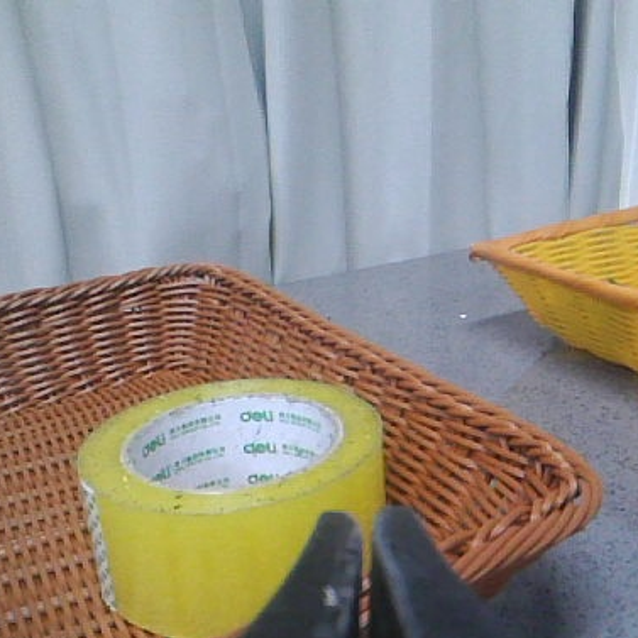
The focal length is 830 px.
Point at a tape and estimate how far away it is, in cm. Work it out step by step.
Pixel: (198, 557)
Edges: (92, 534), (382, 475)
Span in the image = √((382 - 92)² + (534 - 475)²) = 296 px
True span ≈ 9.9 cm
Depth = focal length · true span / span in the image = 830 · 9.9 / 296 = 27.8 cm
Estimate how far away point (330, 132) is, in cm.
68.9
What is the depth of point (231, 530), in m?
0.256
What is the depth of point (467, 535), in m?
0.239
